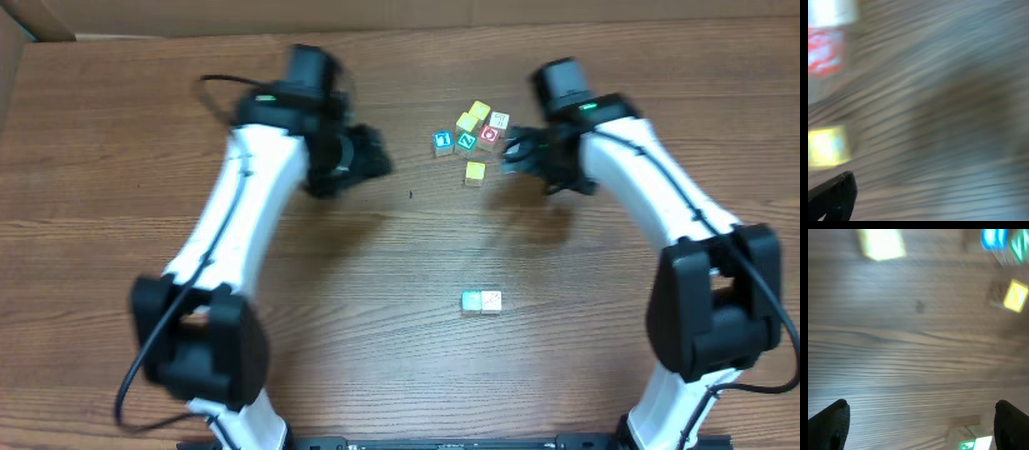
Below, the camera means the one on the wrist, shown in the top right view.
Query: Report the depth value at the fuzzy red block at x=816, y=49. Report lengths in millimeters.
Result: 151 millimeters
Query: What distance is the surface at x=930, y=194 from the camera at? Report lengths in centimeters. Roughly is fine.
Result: 18 centimeters
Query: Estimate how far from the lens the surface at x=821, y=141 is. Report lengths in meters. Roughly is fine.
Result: 0.17 meters
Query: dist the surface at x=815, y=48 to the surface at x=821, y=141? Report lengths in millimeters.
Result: 68 millimeters
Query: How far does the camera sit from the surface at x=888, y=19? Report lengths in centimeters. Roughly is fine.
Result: 16 centimeters
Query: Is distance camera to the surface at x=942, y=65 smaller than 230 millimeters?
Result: Yes
